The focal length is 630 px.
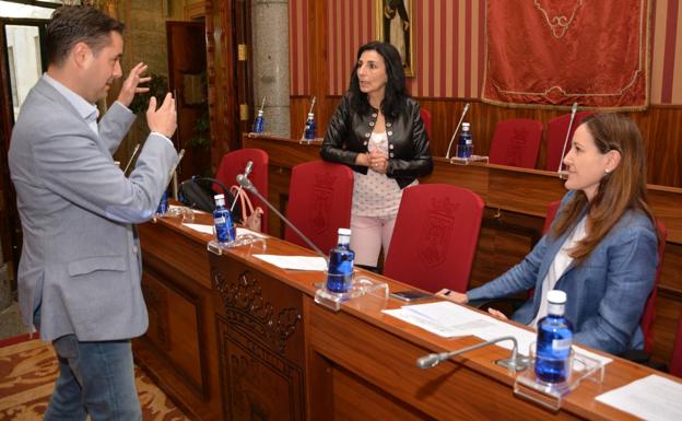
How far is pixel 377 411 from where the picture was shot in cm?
156

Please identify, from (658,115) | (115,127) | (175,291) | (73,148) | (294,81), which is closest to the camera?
(73,148)

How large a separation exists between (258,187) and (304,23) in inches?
145

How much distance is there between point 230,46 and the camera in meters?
5.82

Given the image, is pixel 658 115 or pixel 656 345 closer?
pixel 656 345

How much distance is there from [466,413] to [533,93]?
3.49 m

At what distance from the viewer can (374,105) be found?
295 cm

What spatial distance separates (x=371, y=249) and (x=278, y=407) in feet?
3.62

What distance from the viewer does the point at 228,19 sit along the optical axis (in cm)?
577

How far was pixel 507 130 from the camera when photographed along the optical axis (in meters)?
4.24

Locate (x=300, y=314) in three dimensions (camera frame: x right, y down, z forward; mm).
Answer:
(-113, 286, 1738)

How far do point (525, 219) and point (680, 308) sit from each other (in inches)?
29.8

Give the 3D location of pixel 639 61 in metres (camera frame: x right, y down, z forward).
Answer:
(1.77, -0.88, 3.75)

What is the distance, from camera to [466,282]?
2062 millimetres

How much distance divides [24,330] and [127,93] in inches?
88.7

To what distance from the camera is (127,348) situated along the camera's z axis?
1701 mm

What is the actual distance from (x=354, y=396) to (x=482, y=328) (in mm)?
408

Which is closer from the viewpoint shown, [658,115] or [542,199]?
[542,199]

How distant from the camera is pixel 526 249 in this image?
289cm

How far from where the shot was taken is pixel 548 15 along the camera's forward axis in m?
4.15

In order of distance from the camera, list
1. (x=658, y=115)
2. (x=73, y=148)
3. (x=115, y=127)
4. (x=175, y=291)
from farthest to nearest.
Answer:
1. (x=658, y=115)
2. (x=175, y=291)
3. (x=115, y=127)
4. (x=73, y=148)

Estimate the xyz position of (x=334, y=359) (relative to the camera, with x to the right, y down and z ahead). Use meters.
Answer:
(-0.02, 0.39, 1.65)
